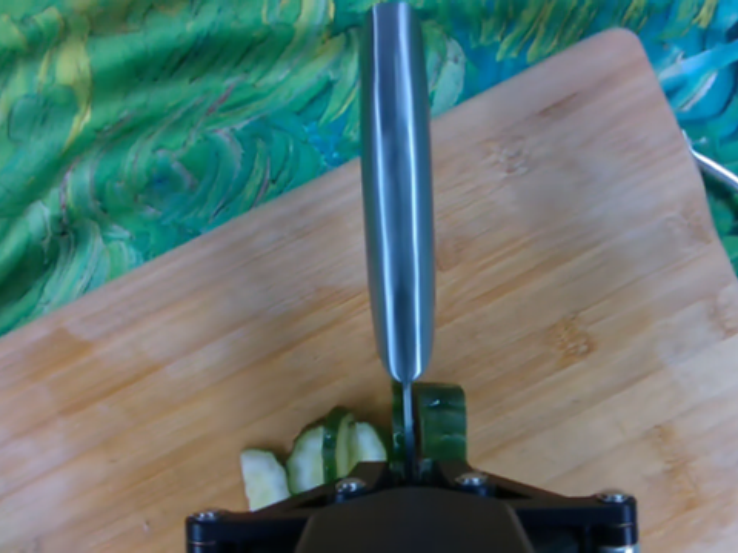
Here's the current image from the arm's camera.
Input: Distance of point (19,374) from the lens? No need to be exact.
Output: 30 centimetres
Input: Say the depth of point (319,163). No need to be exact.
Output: 30 centimetres
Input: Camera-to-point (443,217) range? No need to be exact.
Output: 29 centimetres
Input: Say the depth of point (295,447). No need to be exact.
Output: 29 centimetres
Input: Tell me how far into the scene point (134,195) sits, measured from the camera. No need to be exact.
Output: 30 centimetres
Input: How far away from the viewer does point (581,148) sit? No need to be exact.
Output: 28 centimetres
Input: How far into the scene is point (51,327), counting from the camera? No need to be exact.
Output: 29 centimetres
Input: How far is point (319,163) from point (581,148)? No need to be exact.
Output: 11 centimetres
